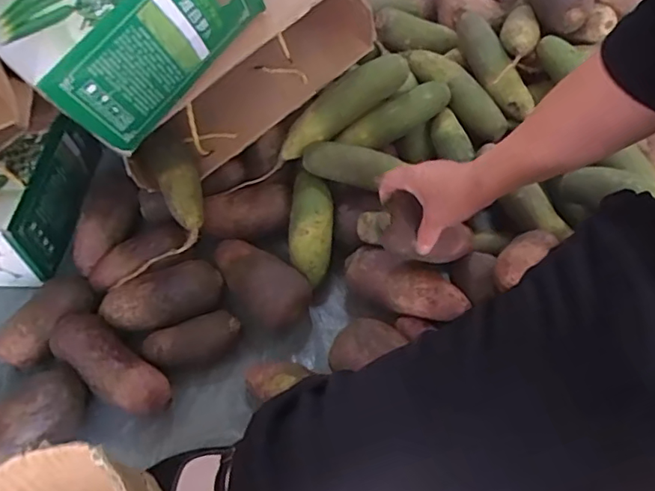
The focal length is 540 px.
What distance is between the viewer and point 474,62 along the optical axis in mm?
840

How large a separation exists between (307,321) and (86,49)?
0.409 metres

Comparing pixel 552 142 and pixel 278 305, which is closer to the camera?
pixel 552 142

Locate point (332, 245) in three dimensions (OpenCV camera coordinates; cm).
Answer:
(0.8, 0.1, 75.3)

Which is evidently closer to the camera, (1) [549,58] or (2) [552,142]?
(2) [552,142]

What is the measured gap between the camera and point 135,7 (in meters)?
0.558

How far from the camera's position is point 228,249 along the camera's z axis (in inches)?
29.55

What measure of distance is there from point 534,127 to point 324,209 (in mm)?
332

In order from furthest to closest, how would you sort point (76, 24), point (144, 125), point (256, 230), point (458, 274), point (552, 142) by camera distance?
1. point (256, 230)
2. point (458, 274)
3. point (144, 125)
4. point (76, 24)
5. point (552, 142)

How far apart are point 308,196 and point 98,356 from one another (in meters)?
0.332

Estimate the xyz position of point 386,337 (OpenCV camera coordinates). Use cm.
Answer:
(7.0, 11.0, 63.5)

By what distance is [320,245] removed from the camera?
0.739 m

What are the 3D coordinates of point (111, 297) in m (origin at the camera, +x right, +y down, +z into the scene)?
(-0.275, 0.066, 0.692)

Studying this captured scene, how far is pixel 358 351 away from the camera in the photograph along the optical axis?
62.9 centimetres

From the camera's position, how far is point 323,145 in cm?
74.3

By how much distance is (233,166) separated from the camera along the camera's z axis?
2.688ft

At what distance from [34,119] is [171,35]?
324 millimetres

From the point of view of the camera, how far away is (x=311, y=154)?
0.733 metres

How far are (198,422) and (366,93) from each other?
1.612ft

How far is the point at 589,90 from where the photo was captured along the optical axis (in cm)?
41.4

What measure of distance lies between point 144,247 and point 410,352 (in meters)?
0.543

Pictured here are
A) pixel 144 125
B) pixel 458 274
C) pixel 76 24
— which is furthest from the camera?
pixel 458 274
